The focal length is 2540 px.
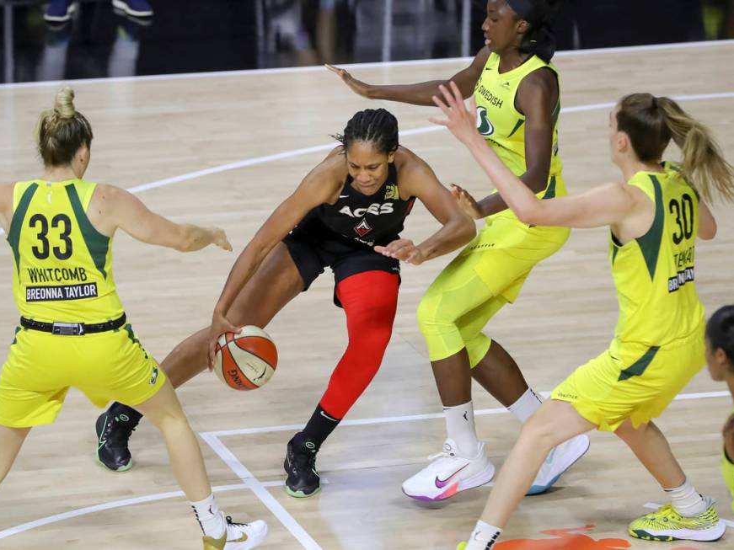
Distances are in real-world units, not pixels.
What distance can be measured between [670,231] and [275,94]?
14.1m

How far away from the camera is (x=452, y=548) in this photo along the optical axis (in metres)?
10.1

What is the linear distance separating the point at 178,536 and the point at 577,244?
6937mm

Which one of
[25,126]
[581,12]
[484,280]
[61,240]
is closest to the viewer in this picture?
[61,240]

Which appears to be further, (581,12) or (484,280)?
(581,12)

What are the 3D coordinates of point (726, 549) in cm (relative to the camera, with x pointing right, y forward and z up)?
(142, 1003, -108)

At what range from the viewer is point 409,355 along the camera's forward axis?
1388 cm

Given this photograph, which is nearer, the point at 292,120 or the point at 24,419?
the point at 24,419

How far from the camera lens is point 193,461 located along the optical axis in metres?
9.43

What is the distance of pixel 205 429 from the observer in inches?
479

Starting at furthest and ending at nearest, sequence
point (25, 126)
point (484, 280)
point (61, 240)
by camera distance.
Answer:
point (25, 126), point (484, 280), point (61, 240)

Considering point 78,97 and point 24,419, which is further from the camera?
point 78,97

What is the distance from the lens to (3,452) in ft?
30.3

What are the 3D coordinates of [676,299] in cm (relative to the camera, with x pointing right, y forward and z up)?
(113, 925, -9)

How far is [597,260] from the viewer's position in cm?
1626

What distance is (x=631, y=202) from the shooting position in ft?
29.1

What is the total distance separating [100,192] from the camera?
8.89 meters

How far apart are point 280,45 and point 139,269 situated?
35.2 feet

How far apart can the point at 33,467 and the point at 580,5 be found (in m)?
19.1

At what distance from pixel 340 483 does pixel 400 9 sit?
1906 cm

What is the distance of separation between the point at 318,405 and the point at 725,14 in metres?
18.0

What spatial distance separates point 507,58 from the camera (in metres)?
11.0

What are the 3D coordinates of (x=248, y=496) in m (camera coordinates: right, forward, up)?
(-0.51, 10.95, -0.96)
